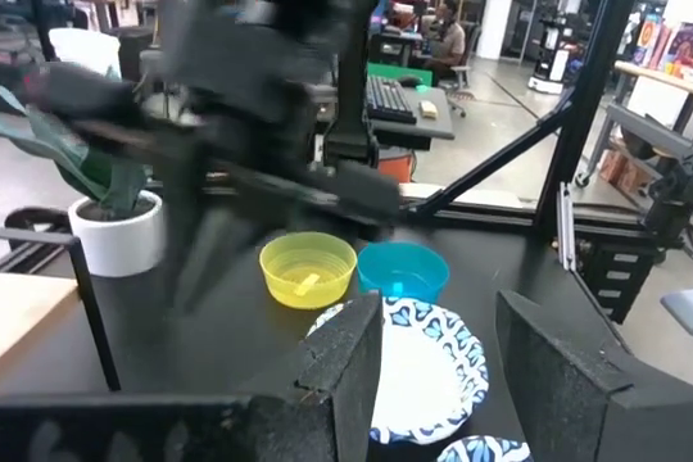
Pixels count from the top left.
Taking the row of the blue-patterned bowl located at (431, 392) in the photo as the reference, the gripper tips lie above it.
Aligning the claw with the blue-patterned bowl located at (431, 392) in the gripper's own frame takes 1 in right and 9 in down.
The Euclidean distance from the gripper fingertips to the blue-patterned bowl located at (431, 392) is 13 in.
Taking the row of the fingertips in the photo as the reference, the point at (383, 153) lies above it.
